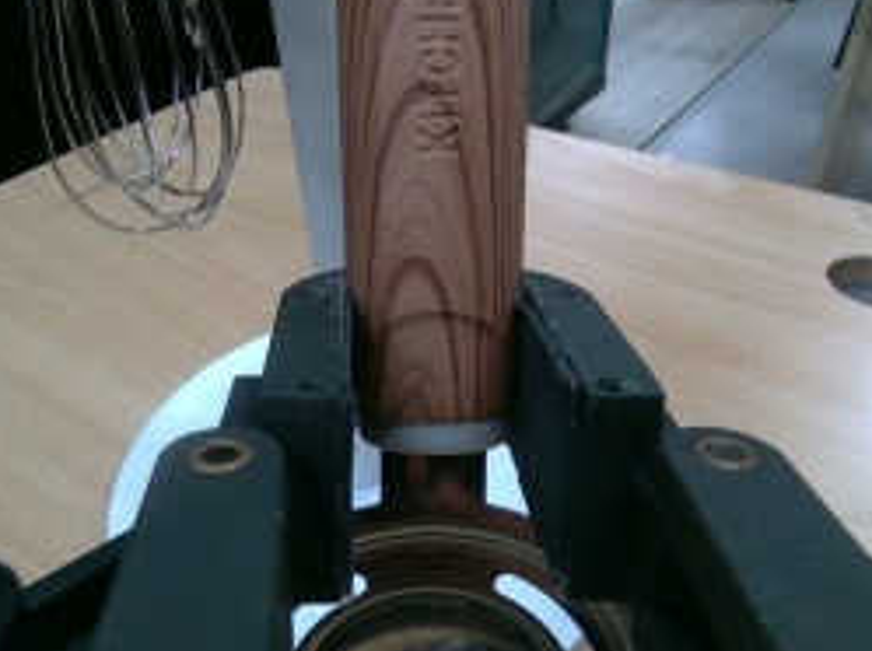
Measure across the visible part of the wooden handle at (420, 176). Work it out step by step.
Real size ≈ 2.3 cm
Endpoints: (344, 176), (523, 176)
Apparent size = 523 − 344 = 179 px
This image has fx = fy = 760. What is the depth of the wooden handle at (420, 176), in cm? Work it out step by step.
Distance = focal length × real size / apparent size = 760 × 2.3 / 179 = 9.8 cm
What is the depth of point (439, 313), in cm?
9.7
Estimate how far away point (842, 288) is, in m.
0.403
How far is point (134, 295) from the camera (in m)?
0.441
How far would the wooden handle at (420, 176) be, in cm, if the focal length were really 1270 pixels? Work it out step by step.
Distance = focal length × real size / apparent size = 1270 × 2.3 / 179 = 16.3 cm
